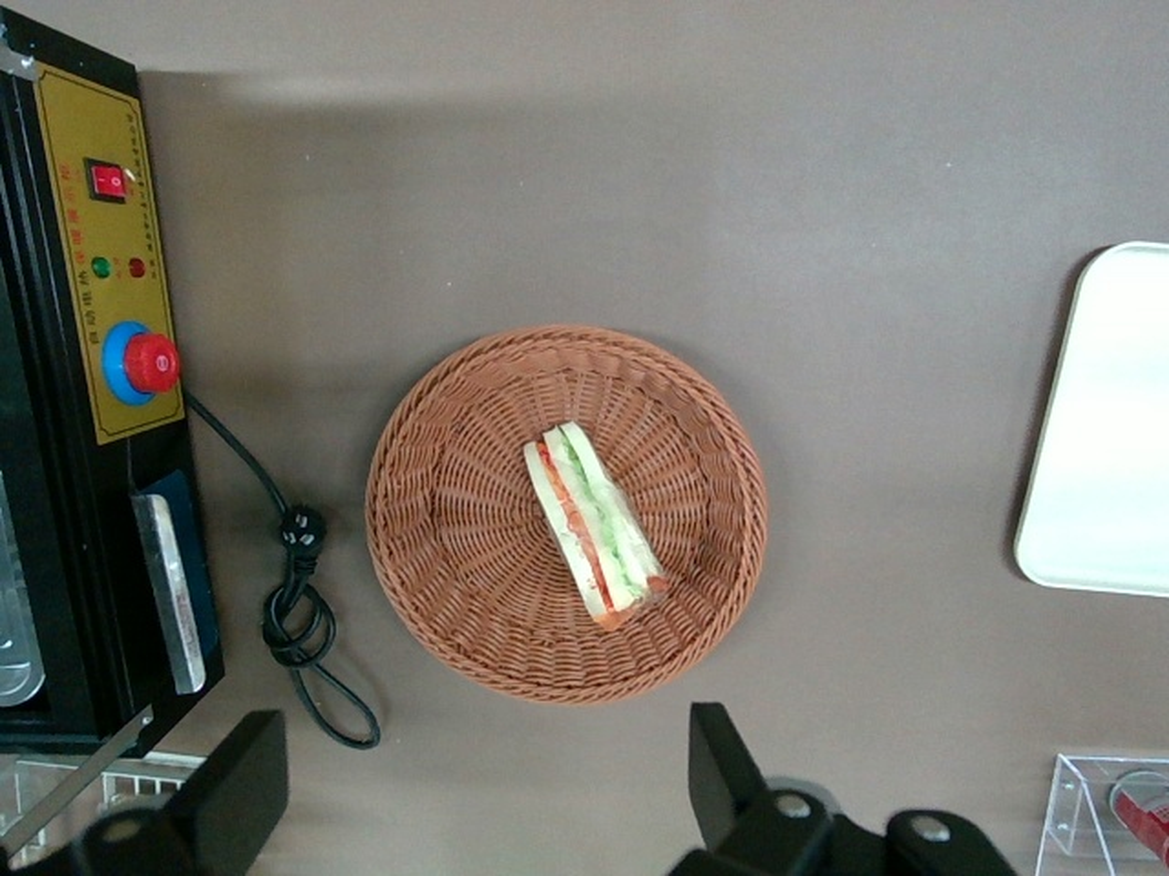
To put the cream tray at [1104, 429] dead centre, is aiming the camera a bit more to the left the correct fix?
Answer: no
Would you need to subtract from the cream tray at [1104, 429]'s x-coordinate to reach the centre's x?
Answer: yes
